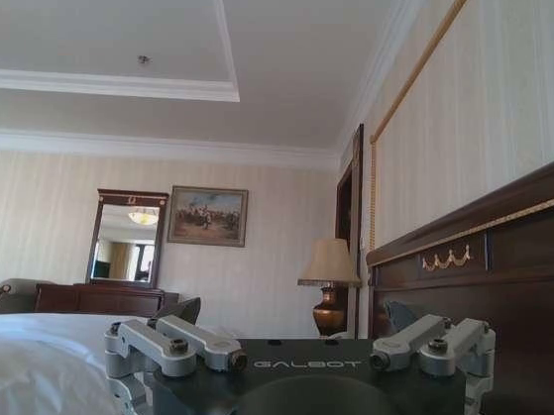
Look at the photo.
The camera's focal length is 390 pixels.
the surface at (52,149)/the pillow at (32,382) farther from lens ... the surface at (52,149)
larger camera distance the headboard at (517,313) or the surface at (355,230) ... the surface at (355,230)
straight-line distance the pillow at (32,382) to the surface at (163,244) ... 3.25 m
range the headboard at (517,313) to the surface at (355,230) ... 2.06 m
